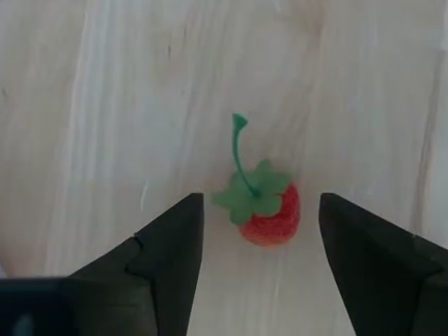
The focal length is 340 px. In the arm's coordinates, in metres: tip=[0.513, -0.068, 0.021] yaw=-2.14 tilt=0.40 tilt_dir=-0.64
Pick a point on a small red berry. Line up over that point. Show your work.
Small red berry: at (268, 208)
Spot straight below the gripper: (262, 207)
Offset right in the image ≈ 0.001 m
Offset up in the image ≈ 0.000 m
Image right, in the arm's axes = (cos(yaw), sin(yaw)) = (cos(-2.14), sin(-2.14)) = (-0.539, -0.842)
Image up, in the arm's axes = (-sin(yaw), cos(yaw)) = (0.842, -0.539)
Move = offset right × image right + offset up × image up = 0.001 × (-0.539, -0.842) + 0.000 × (0.842, -0.539) = (-0.001, -0.001) m
New position = tip + move = (0.513, -0.068) + (-0.001, -0.001) = (0.512, -0.069) m
Length of the move = √((-0.001)² + (-0.001)²) = 0.001 m
Lined up to begin with (within 0.02 m)? 0.001 < 0.02, so yes
